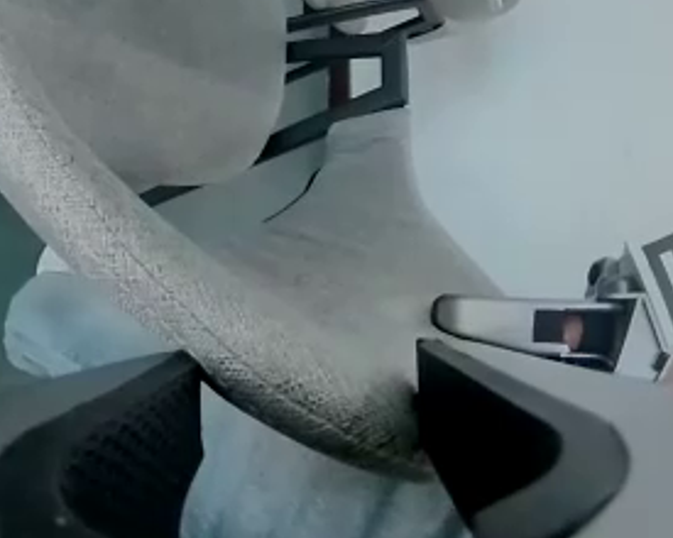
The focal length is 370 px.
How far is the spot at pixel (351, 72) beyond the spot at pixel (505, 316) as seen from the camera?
About 109.6 centimeters
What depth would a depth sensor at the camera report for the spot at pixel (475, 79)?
About 107.7 centimeters
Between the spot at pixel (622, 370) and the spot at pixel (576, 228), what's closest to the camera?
The spot at pixel (622, 370)
